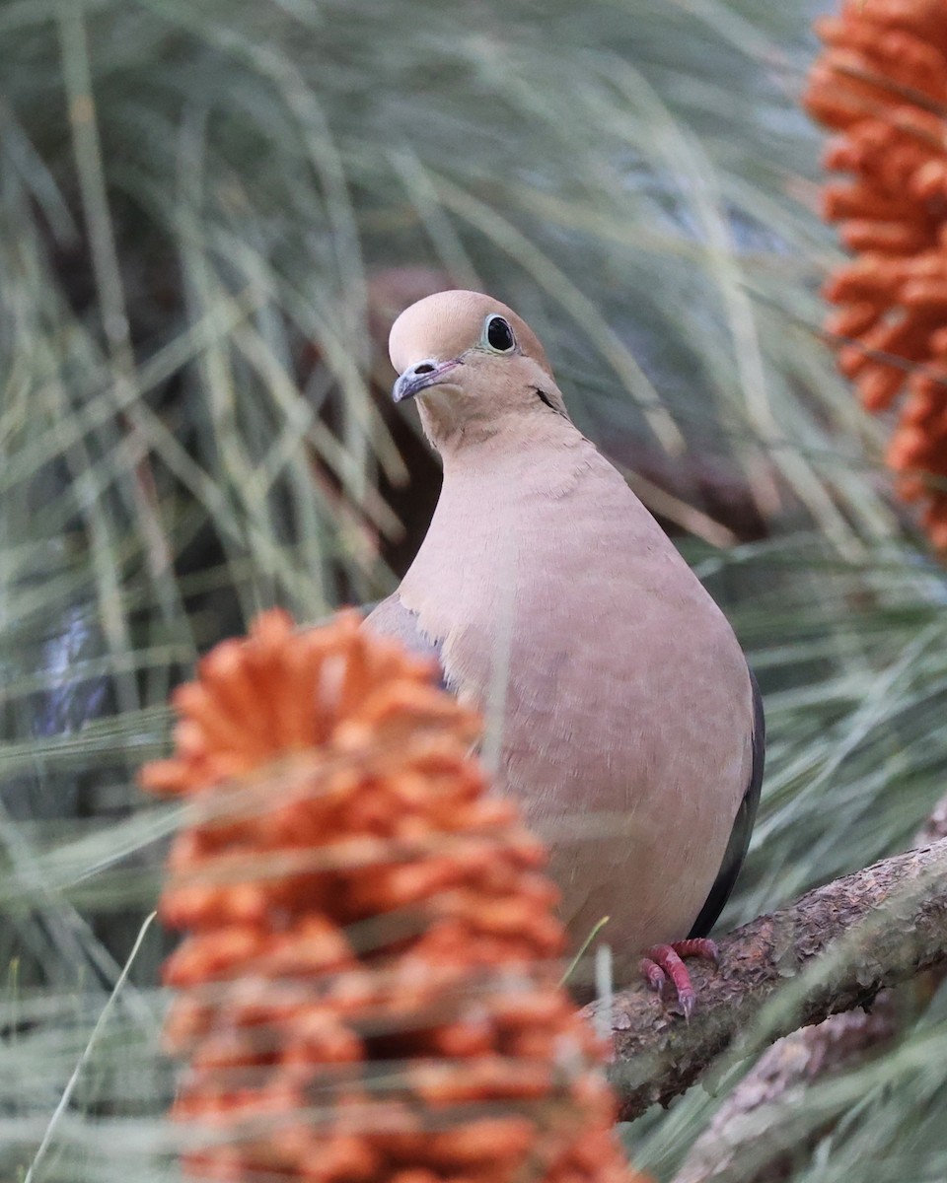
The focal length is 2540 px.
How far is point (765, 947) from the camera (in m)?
0.535
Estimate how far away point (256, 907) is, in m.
0.392
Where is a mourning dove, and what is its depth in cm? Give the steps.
Pixel: (579, 640)
Edges: (437, 297), (692, 1007)
Size in pixels = sqrt((692 - 437)**2 + (1007 - 297)**2) = 754 px
Actual size ~ 17.5 cm
Distance from the camera = focal length * actual size / size in pixels = 2540 * 17.5 / 754 = 59.0 cm
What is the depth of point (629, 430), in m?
0.766
